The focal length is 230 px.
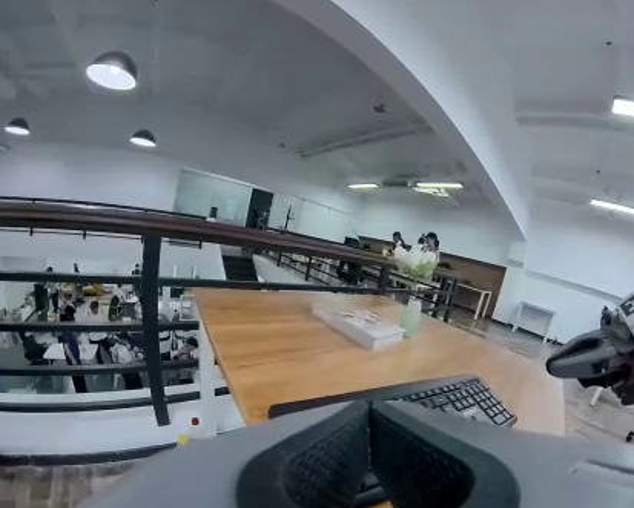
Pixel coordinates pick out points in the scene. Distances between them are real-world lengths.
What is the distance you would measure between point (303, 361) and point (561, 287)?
575.9 centimetres

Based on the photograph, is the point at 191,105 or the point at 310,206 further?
the point at 310,206

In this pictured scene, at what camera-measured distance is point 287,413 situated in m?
0.250

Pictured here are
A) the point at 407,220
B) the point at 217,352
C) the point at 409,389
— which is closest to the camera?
the point at 409,389

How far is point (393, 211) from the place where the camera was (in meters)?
6.309

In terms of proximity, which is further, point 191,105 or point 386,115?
point 191,105

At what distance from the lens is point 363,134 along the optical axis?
15.422 feet

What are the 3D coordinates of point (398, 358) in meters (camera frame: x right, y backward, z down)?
(0.206, -0.534, 0.271)

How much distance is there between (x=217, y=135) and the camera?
5.201 meters

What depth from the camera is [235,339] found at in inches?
19.60

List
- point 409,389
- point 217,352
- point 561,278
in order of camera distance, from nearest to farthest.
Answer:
1. point 409,389
2. point 217,352
3. point 561,278

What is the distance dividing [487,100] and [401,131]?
216.9 cm

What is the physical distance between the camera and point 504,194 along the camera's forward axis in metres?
2.452

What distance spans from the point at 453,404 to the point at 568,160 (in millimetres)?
4778

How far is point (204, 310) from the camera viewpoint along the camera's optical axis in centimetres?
62.4

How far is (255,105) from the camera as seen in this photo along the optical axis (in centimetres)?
449.3

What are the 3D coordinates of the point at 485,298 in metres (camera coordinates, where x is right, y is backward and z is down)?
(3.876, -4.380, 0.947)

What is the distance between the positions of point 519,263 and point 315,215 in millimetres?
5185

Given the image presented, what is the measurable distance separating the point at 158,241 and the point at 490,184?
3085 mm

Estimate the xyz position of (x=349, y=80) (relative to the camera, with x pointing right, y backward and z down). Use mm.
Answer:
(368, -3152, -2629)

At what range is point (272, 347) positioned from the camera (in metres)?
0.493

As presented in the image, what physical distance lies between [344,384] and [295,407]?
16.4 cm

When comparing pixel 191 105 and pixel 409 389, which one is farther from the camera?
pixel 191 105
